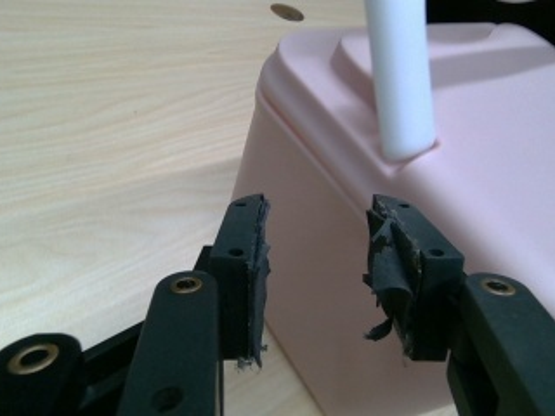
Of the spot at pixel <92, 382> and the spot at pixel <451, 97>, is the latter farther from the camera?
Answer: yes
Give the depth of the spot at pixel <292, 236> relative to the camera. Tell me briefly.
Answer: About 6.8 inches from the camera.
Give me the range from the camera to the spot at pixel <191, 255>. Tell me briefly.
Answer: 9.7 inches or so.
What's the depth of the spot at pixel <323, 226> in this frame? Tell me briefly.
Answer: 6.1 inches, roughly.
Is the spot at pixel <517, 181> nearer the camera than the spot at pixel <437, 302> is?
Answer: no
